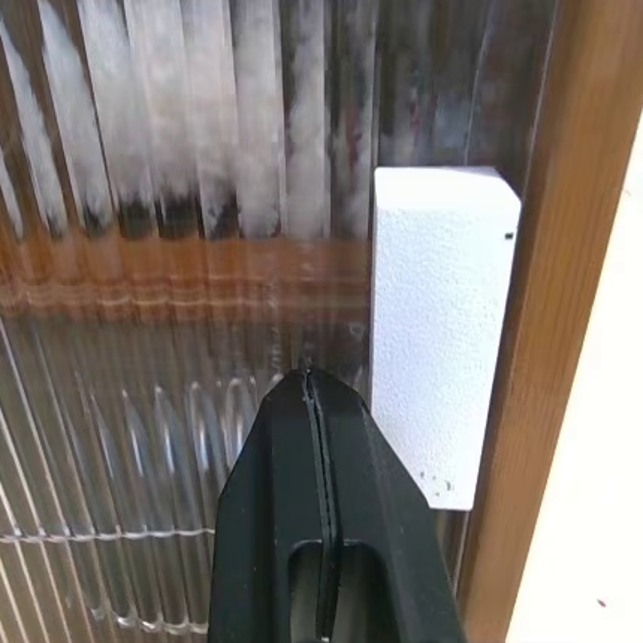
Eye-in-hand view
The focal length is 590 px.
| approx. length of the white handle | 2.2 in |
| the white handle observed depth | 3.4 in |
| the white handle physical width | 0.7 in |
